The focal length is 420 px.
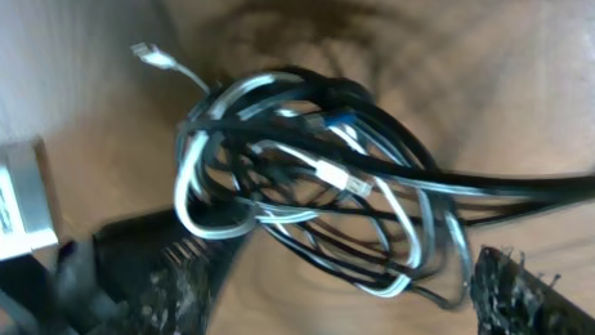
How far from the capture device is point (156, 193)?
456 millimetres

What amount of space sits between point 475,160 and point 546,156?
27 millimetres

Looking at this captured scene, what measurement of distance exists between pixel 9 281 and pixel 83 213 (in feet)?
2.330

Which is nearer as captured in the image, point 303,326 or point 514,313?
point 514,313

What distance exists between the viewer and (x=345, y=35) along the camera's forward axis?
0.525 feet

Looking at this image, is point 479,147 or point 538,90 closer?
point 538,90

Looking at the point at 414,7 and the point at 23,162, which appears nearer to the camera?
the point at 414,7

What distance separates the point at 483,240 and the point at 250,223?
0.381ft

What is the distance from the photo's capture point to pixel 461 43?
0.132m

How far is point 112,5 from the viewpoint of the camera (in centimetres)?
25.0

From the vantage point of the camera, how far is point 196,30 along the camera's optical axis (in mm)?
216

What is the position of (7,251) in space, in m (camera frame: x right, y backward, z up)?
(-0.112, -0.172, -0.032)

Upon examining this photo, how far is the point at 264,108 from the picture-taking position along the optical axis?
158mm

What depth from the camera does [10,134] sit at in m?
0.731

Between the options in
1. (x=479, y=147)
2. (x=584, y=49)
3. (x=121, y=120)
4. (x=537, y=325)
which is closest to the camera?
(x=537, y=325)

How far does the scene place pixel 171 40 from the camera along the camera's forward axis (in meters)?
0.237

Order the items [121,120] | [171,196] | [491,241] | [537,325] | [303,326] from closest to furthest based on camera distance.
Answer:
[537,325] → [491,241] → [121,120] → [171,196] → [303,326]

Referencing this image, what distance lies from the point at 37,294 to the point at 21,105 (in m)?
0.450

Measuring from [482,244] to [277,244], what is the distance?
0.185 m

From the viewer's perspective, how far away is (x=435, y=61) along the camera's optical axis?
5.62 inches

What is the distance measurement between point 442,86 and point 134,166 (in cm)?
36.1

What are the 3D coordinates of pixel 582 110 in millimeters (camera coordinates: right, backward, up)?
(89, -122, 18)

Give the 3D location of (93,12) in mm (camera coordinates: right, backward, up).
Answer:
(-129, -270, 99)
